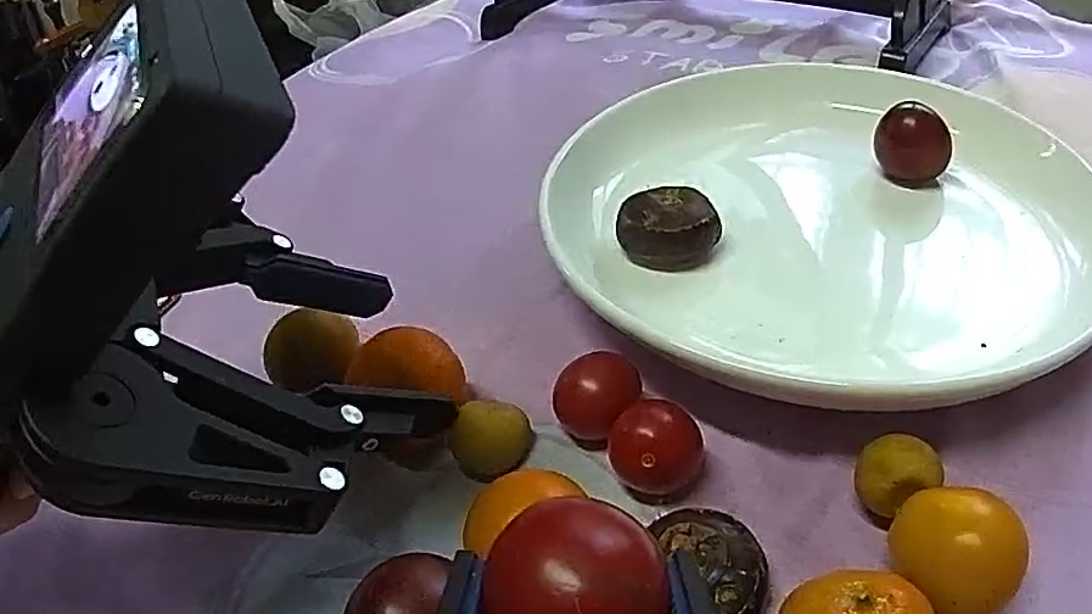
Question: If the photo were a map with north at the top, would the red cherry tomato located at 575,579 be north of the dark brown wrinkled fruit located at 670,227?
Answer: No.

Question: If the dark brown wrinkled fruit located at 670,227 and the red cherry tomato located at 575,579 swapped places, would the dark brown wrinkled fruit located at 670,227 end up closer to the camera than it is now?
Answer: Yes.

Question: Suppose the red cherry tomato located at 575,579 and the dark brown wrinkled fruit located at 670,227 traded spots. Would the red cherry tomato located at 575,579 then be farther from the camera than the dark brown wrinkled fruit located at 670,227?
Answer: Yes.

